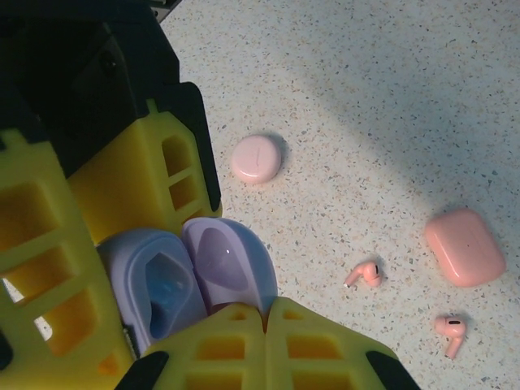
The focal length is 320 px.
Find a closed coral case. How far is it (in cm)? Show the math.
Position in the image: (465, 246)
Opposite edges: (446, 212), (483, 284)
Span in pixels = sqrt((483 - 446)^2 + (284 - 212)^2) = 81 px
Physical span: about 5.9 cm
Distance from the camera = focal length * physical span / span in pixels = 320 * 5.9 / 81 = 23.3 cm
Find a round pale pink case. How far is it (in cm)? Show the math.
Position in the image: (257, 158)
Opposite edges: (231, 159), (281, 159)
Span in pixels = 281 - 231 = 50 px
Physical span: about 4.9 cm
Distance from the camera = focal length * physical span / span in pixels = 320 * 4.9 / 50 = 31.4 cm
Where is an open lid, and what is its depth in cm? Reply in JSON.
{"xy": [231, 264], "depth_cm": 8.3}
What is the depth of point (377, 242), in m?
0.278
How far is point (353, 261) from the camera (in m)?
0.279
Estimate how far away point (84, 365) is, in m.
0.063
